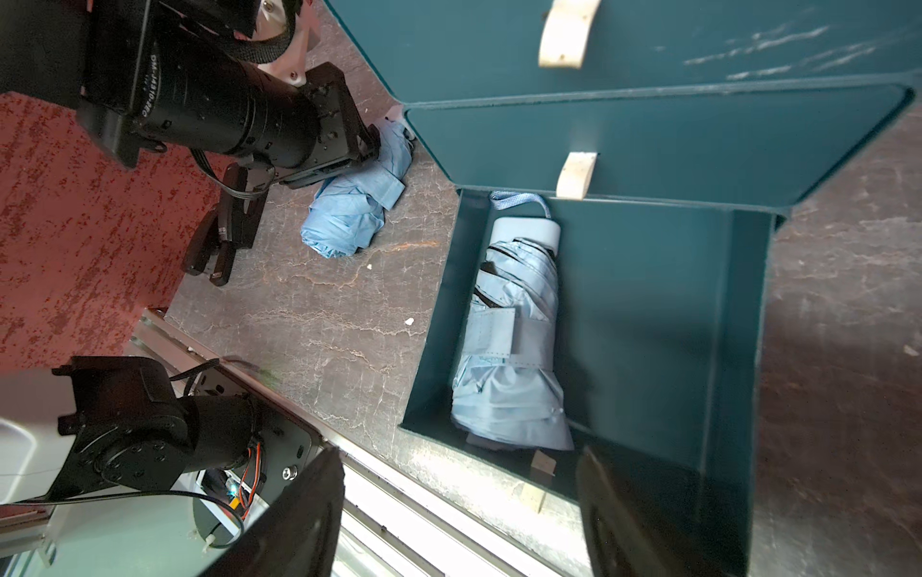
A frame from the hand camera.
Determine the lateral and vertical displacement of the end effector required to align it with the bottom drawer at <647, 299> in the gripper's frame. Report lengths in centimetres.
The gripper should go 13.8 cm right and 2.7 cm down.
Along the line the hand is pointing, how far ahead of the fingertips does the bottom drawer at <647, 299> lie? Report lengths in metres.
Looks like 0.144 m.
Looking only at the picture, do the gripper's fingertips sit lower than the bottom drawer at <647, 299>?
Yes.
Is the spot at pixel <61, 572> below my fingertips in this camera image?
Yes.
